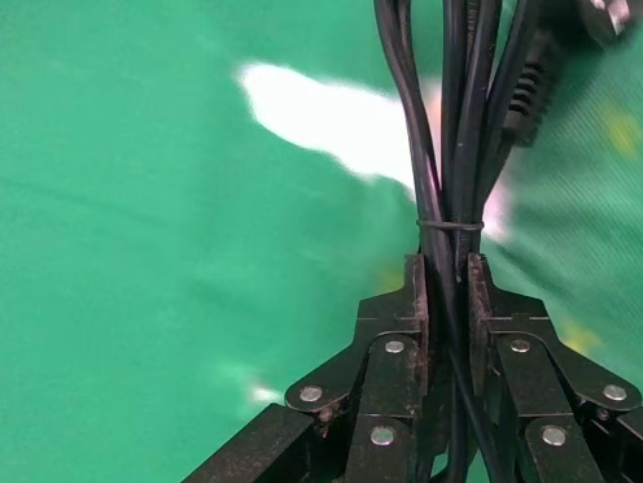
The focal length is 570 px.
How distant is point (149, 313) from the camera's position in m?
0.26

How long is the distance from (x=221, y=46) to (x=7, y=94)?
0.372 feet

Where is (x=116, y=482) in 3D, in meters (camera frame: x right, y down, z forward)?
(-0.092, 0.110, 0.269)

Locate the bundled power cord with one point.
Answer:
[451,109]

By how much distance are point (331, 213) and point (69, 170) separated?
129 mm

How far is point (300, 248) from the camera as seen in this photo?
0.764ft

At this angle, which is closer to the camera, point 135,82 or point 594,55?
point 594,55

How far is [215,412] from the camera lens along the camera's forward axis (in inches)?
9.80

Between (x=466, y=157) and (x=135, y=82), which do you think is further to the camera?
(x=135, y=82)

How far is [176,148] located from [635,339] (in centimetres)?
20.0

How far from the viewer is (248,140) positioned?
9.55 inches

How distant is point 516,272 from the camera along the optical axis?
0.20m

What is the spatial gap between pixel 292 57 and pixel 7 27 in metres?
0.15

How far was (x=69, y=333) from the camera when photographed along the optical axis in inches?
10.98

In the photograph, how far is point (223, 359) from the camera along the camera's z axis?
24.7 centimetres

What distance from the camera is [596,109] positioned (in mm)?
188

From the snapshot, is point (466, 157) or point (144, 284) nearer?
point (466, 157)

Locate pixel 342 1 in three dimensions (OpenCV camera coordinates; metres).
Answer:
(0.009, -0.093, 0.227)
